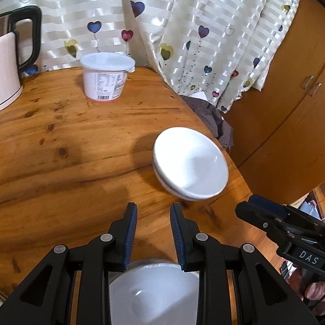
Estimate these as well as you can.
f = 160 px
What is the depth value of the lidded white tub located at [106, 77]? I need it in centimeters.

By my estimate, the lidded white tub located at [106, 77] is 25.3 centimetres from the camera.

Estimate how far the lidded white tub located at [106, 77] lies from the spot at pixel [247, 238] in the physical scene. I need it in centimeters.

A string stretched from the spot at pixel [247, 238] to the lidded white tub located at [106, 77] would measure 39.9 centimetres.

Estimate depth: the metal bowl located at [153, 297]. I need it in centimeters.

The z-distance from the camera to the metal bowl located at [153, 297] is 12.2 centimetres.

The spot at pixel [247, 238] — depth? I need it in centimeters.

The range from the camera to the spot at pixel [247, 238] is 23.0 centimetres.

how far away is the spot at pixel [28, 180] from the camera in this shot
I need it in centimeters.

The spot at pixel [28, 180] has a depth from the camera of 16.1 centimetres.

